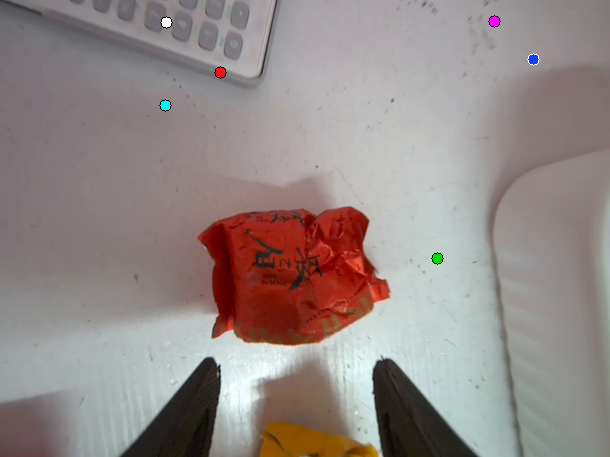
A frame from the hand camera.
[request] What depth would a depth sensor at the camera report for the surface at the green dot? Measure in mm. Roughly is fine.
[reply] around 174 millimetres
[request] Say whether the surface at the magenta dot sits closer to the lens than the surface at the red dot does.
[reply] no
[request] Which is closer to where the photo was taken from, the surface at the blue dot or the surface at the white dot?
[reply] the surface at the white dot
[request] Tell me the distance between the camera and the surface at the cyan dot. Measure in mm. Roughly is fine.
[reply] around 130 millimetres
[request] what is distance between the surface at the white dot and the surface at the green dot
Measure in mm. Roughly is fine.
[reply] around 187 millimetres
